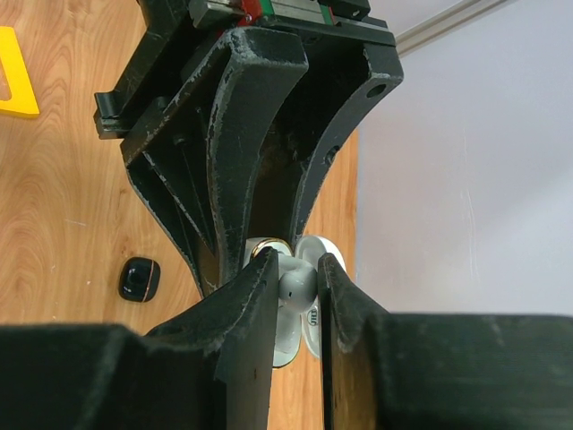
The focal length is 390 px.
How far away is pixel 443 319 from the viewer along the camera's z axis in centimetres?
3.3

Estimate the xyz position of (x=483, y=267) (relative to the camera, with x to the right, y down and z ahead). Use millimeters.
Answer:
(300, 80, 566)

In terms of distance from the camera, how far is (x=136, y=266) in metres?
0.477

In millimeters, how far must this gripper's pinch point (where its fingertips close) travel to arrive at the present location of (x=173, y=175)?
58

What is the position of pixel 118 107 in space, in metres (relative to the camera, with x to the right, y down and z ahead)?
(-0.064, -0.041, 0.150)

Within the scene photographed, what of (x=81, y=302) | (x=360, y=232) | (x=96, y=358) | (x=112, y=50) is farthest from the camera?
(x=360, y=232)

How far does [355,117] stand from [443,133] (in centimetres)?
59.2

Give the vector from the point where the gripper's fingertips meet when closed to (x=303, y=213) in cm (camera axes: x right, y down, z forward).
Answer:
(0.3, -1.8, 1.3)

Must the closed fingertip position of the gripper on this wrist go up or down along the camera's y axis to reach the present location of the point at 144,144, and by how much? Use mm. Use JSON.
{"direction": "up", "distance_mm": 43}

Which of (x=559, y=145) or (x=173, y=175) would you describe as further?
(x=559, y=145)

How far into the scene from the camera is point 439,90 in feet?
2.267

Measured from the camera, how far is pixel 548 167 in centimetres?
52.1

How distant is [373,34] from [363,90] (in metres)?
0.018

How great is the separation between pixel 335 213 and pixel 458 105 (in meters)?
0.296

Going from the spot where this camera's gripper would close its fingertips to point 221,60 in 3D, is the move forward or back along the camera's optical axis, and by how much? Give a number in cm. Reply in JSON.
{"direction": "back", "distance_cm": 5.1}

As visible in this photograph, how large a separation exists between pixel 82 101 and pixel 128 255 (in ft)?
0.642

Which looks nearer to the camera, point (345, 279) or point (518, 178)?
point (345, 279)

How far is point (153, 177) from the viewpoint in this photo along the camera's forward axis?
6.47 inches

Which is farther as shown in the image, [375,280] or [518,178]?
[375,280]

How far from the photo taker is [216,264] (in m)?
0.156

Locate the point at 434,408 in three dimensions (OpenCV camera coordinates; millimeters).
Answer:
(11, 15, 28)

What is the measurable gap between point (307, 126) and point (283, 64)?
49mm

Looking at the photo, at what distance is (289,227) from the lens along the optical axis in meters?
0.162

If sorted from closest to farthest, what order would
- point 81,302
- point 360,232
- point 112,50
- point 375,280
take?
point 81,302
point 112,50
point 375,280
point 360,232

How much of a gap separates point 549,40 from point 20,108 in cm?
71.5

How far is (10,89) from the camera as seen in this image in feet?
1.396

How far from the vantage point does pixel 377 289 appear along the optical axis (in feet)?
2.327
